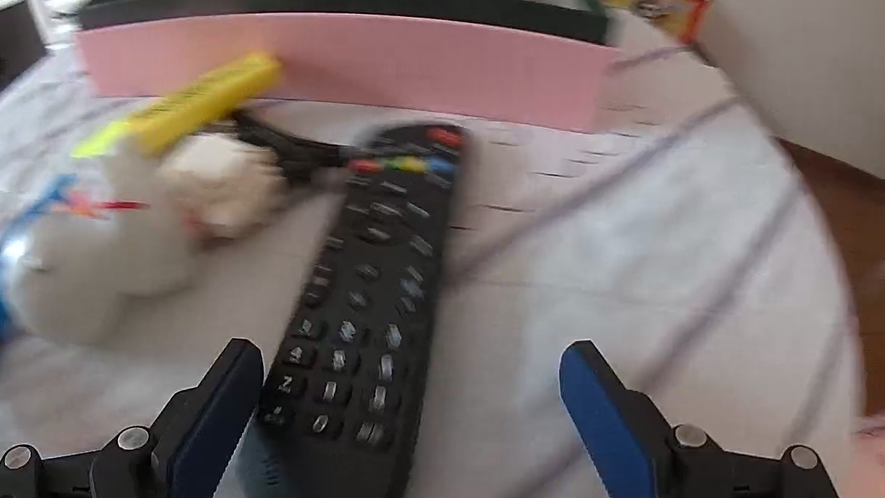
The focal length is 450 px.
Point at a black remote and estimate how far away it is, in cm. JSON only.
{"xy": [328, 449], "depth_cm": 9.9}
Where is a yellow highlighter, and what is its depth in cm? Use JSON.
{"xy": [157, 126], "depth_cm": 17.0}
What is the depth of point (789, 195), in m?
0.179
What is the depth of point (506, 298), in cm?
14.2
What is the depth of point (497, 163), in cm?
18.3
